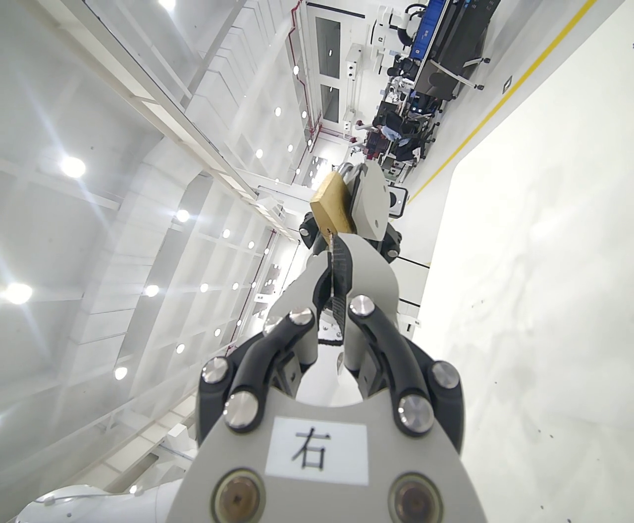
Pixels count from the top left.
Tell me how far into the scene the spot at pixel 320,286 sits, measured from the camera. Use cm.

10.6 cm

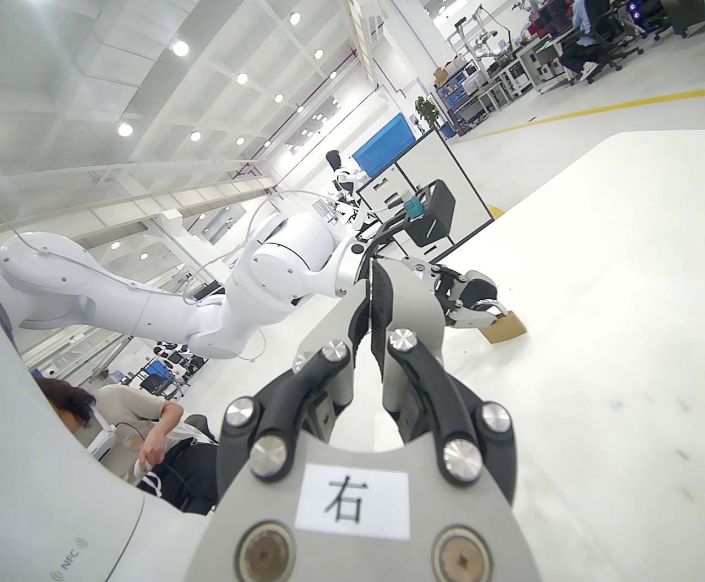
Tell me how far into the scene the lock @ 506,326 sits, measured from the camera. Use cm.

29.5 cm

